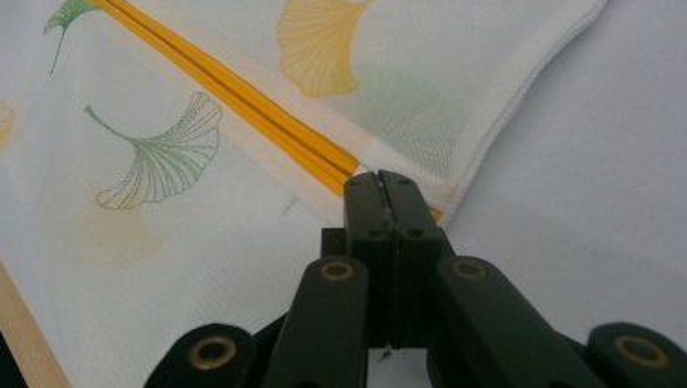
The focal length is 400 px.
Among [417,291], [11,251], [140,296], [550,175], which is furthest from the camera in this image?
[11,251]

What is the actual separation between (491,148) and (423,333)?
6.3 centimetres

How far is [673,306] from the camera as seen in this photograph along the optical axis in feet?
0.30

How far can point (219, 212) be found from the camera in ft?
0.48

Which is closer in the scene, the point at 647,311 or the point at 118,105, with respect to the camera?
the point at 647,311

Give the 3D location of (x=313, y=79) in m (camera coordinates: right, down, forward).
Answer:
(-0.011, -0.043, 0.148)

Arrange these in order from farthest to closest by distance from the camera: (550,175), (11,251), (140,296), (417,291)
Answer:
(11,251)
(140,296)
(550,175)
(417,291)

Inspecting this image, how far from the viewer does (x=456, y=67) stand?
128mm

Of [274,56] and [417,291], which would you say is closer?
[417,291]

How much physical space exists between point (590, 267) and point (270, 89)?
121 millimetres

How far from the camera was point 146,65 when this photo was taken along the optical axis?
18.5 cm

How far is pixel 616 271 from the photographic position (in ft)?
0.32

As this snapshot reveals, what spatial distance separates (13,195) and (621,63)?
252mm

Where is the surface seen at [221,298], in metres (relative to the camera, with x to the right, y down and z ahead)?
(-0.037, 0.032, 0.123)

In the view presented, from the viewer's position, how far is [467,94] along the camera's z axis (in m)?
0.12

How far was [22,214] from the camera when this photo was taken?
0.18m

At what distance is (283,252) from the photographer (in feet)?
0.39

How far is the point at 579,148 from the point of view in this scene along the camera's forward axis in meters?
0.11

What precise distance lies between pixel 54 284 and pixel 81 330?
0.03 m

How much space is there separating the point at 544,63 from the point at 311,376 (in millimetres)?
111

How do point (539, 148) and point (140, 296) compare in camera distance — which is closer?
point (539, 148)

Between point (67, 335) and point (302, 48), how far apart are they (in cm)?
14.3

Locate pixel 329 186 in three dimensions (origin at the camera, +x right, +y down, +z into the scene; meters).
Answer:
(-0.004, -0.002, 0.122)
